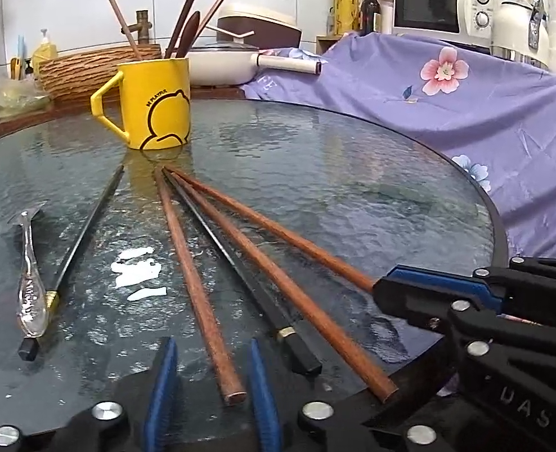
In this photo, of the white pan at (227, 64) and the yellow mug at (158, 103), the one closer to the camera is the yellow mug.
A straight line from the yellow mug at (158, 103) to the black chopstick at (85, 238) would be 0.210m long.
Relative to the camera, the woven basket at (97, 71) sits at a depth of 0.760m.
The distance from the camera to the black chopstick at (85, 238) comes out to 0.198m.
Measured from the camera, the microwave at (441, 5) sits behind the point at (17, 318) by 0.727m.
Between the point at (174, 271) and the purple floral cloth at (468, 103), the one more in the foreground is the point at (174, 271).
